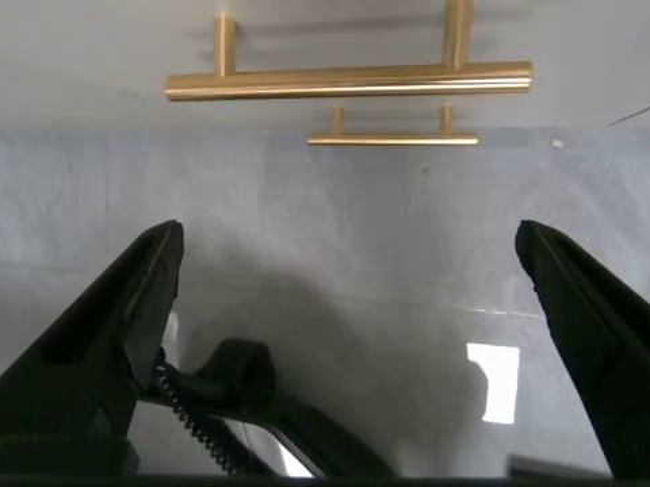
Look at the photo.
Input: Estimate the distance that separates the surface at (297, 199) and the surface at (328, 444).
Output: Around 31.6 cm, point to point.
Input: Tell me how far into the scene the surface at (643, 45) sits, measured from the camera.
Output: Roughly 20.3 cm from the viewpoint.
Input: Does the camera see the surface at (328, 444) from a shorter distance than the surface at (272, 135)?
Output: Yes
Input: How far from the camera would you say the surface at (503, 203) is?
Output: It's about 55.9 cm away.
Input: Looking at this photo, is the surface at (297, 199) or the surface at (600, 31) farther from where the picture was taken?
Output: The surface at (297, 199) is further away.
Input: Taking depth into account, what's the distance between the surface at (272, 135) and the surface at (643, 45)?
Output: Roughly 46.7 cm in a straight line.
Input: Measure how far the surface at (600, 31) and the surface at (402, 356) are from each other.
Output: It's about 50.5 cm.
Input: What distance separates the surface at (402, 356) from the camera?
Output: The depth is 62.6 cm.
